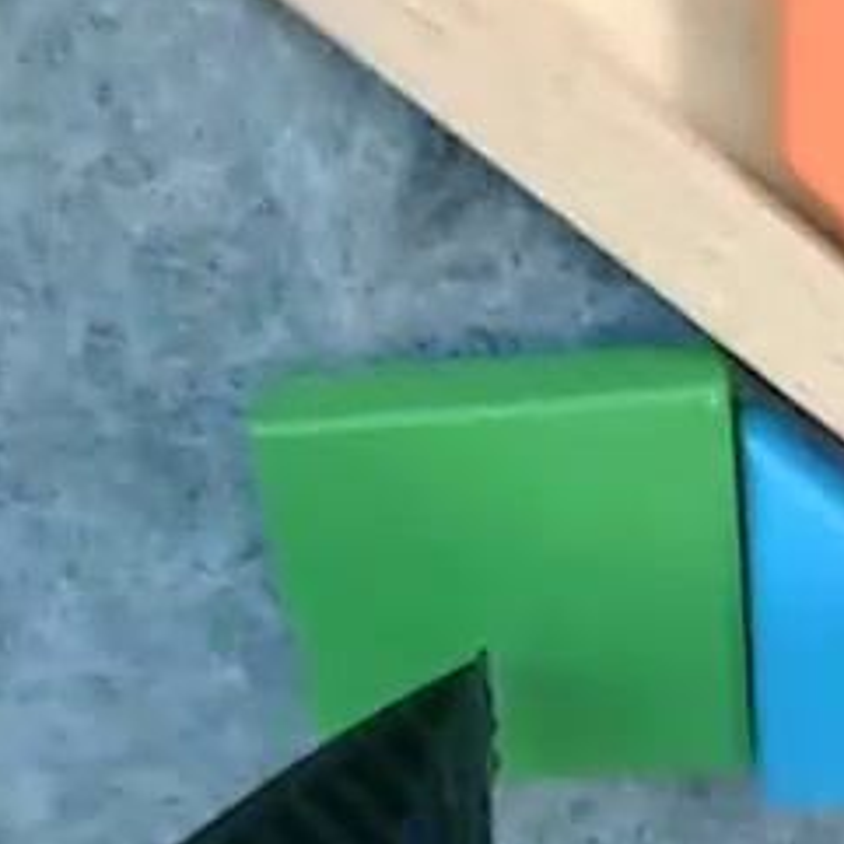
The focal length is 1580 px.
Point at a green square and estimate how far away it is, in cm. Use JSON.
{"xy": [530, 509], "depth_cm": 11.6}
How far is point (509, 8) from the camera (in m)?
0.103
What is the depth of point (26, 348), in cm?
12.4
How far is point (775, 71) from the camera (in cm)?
10.9
